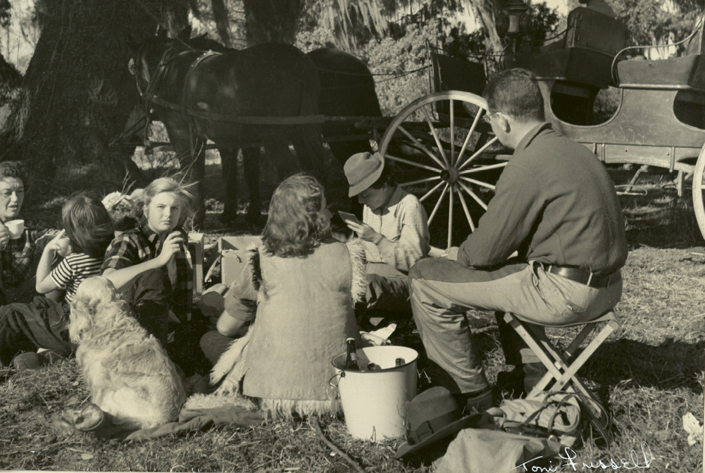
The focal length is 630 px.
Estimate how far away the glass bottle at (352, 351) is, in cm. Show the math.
Edge pixels: (348, 337), (352, 370)
Actual size ≈ 16.0 cm
Apparent size = √((352 - 348)² + (370 - 337)²) = 33 px
Distance = focal length · actual size / apparent size = 630 · 16.0 / 33 = 305.5 cm
